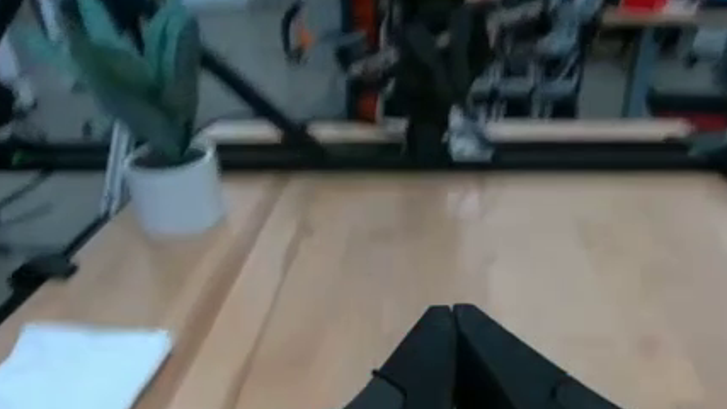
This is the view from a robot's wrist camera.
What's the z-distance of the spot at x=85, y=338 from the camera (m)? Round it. 0.42 meters or so.
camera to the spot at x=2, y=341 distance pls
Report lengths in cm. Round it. The camera is 45 centimeters from the spot at x=2, y=341.
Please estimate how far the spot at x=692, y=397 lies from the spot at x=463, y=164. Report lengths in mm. Just about 382 millimeters.
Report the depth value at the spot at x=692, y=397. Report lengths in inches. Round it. The camera is 14 inches from the spot at x=692, y=397.
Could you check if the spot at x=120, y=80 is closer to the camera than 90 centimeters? yes
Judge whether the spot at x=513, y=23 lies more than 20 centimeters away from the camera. yes
